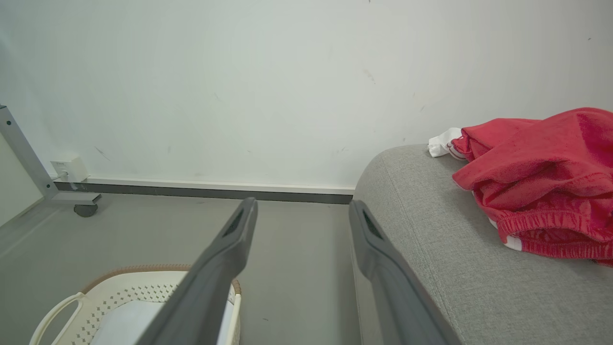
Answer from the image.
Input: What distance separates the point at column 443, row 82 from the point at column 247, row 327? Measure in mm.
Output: The point at column 443, row 82 and the point at column 247, row 327 are 773 mm apart.
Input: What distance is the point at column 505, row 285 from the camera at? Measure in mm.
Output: The image puts the point at column 505, row 285 at a depth of 200 mm.
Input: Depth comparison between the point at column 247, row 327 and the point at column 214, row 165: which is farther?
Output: Of the point at column 247, row 327 and the point at column 214, row 165, the camera is farther from the point at column 214, row 165.
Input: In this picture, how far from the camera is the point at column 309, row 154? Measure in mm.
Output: The point at column 309, row 154 appears at a camera distance of 754 mm.
